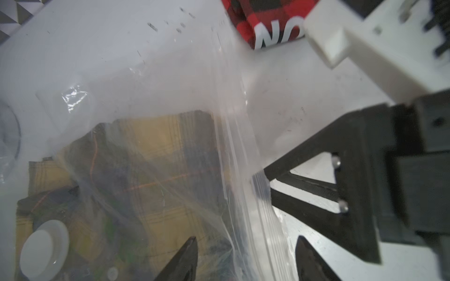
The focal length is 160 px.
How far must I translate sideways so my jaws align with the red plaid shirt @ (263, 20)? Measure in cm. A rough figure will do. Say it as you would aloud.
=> four centimetres right
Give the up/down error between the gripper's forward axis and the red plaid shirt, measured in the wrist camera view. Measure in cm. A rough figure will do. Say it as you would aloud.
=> thirteen centimetres up
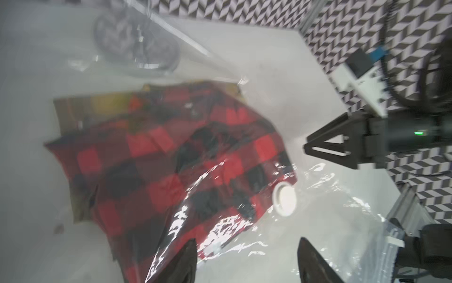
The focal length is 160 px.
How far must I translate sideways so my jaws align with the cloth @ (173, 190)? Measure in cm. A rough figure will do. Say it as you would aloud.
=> eight centimetres left
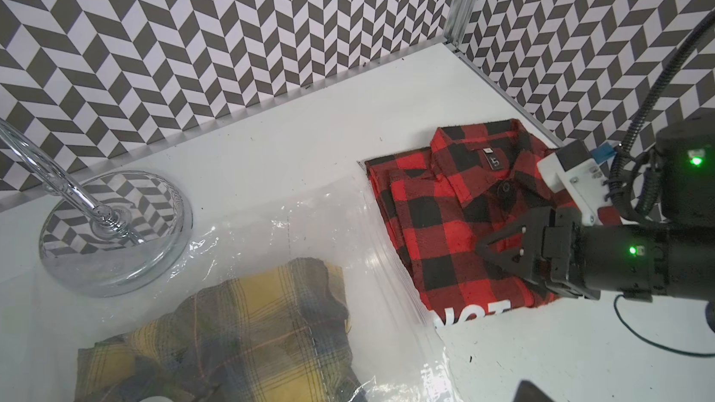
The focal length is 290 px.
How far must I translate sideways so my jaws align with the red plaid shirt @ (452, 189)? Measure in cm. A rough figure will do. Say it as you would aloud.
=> fifteen centimetres right
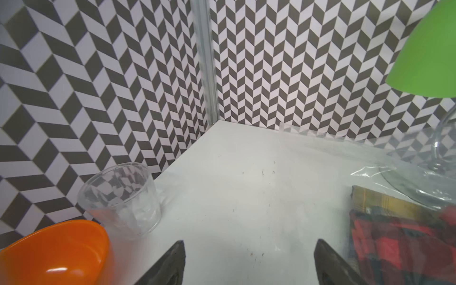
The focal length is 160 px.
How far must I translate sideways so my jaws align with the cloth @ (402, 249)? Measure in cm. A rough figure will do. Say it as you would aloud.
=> twenty-two centimetres right
